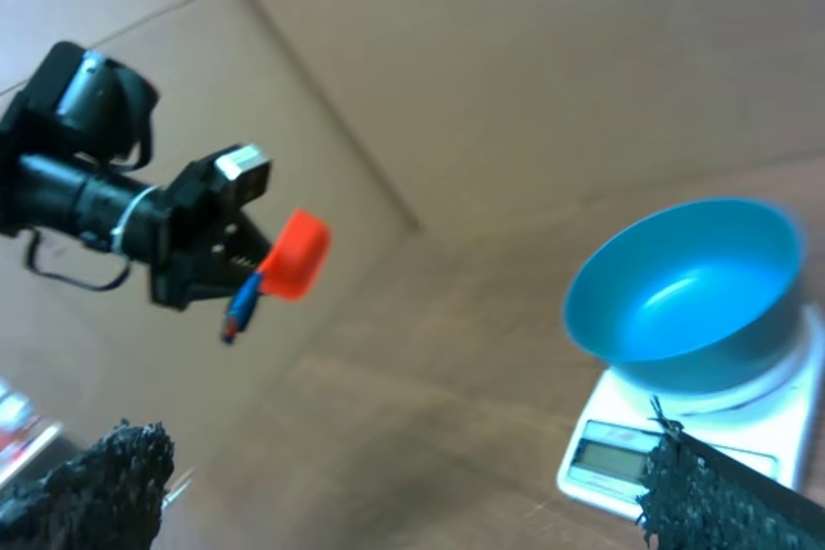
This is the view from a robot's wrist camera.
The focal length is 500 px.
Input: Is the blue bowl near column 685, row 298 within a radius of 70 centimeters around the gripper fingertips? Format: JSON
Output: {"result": true}
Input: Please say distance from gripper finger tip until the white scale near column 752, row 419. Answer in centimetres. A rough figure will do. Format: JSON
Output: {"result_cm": 33}
